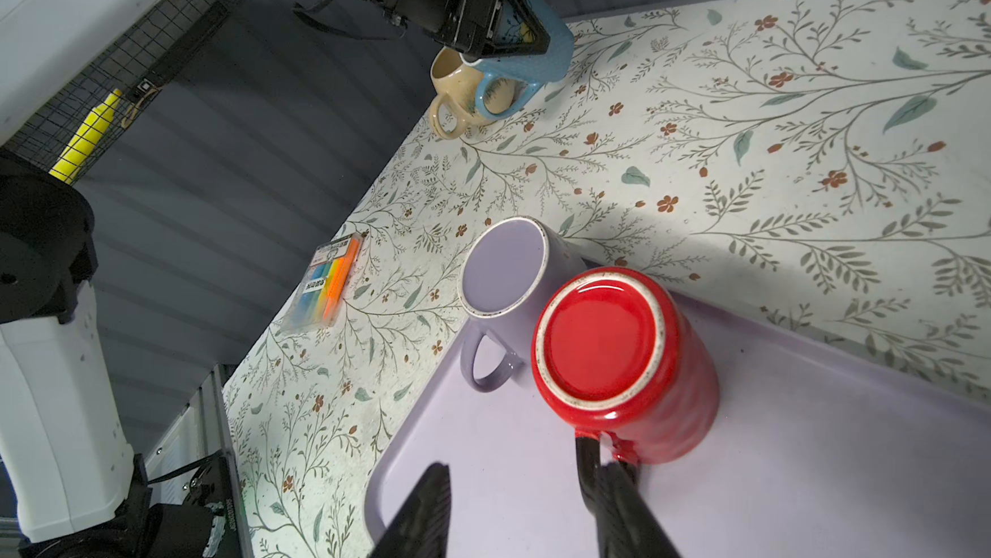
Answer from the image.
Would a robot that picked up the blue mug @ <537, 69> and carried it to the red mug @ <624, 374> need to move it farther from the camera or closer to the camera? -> closer
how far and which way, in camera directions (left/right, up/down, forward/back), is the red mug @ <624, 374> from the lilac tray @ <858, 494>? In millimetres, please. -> left: 110 mm, up: 53 mm, back: 0 mm
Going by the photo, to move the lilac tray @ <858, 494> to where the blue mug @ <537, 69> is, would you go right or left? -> left
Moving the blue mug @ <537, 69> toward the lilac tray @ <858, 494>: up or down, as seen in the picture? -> down
